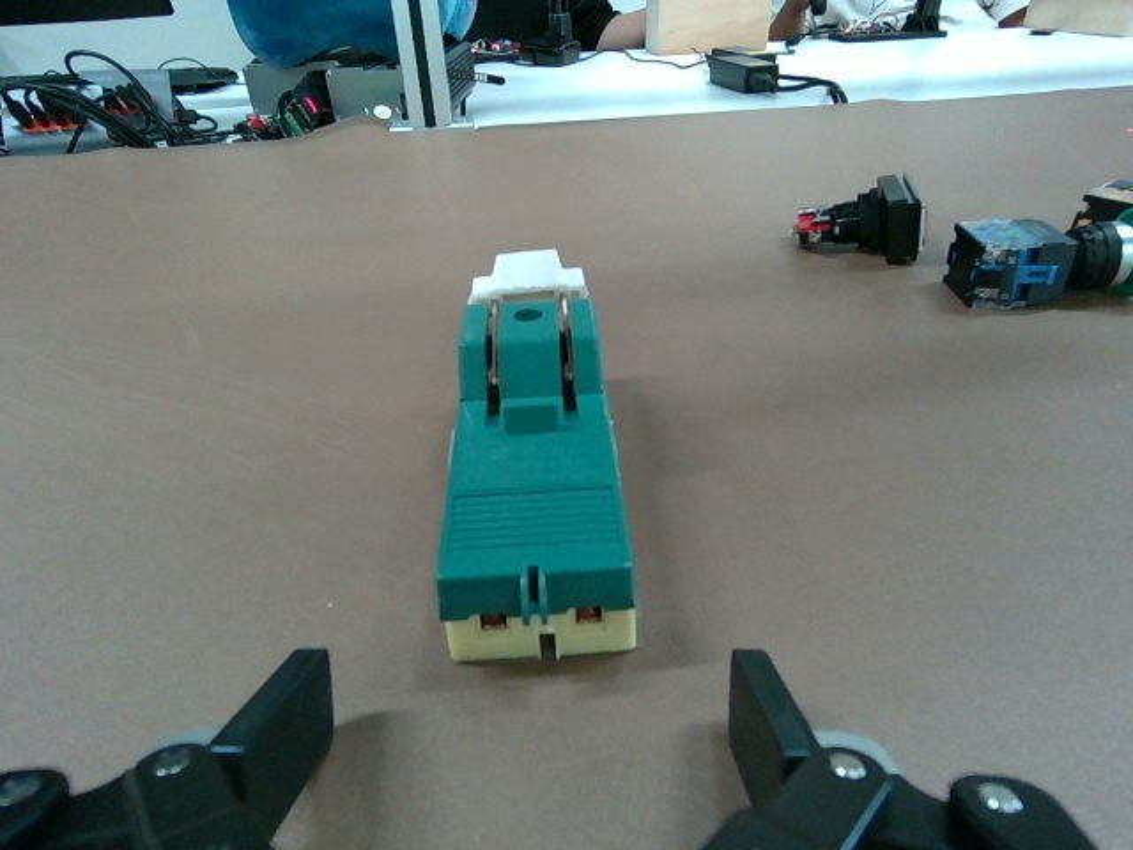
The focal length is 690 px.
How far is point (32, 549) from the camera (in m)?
0.199
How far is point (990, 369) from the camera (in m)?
0.262
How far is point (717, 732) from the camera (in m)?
0.145
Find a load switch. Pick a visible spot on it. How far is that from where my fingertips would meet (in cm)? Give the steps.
Where the fingertips would meet: at (529, 692), depth ≈ 16.4 cm
Load switch: at (535, 487), depth ≈ 16.7 cm
Ahead = object depth − fingertip depth = 16.7 − 16.4 = 0.3 cm
Right of the fingertips ≈ 0.1 cm
Down from the fingertips ≈ -4.9 cm
Straight-line distance = √(ahead² + right² + down²) = √(0.3² + 0.1² + (-4.9)²) = 4.9 cm
